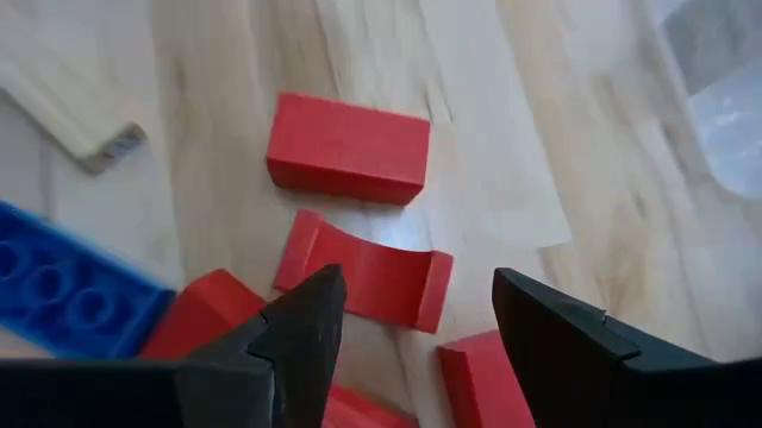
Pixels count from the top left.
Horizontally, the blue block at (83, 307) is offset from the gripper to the left.
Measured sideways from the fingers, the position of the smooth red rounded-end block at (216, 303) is seventy millimetres to the left.
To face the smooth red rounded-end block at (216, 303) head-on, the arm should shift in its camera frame down.
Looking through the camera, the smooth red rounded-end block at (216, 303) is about one hundred thirty-four millimetres away.
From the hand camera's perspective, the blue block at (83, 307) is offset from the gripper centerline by eighteen millimetres down.
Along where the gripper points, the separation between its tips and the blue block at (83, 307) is fourteen millimetres.
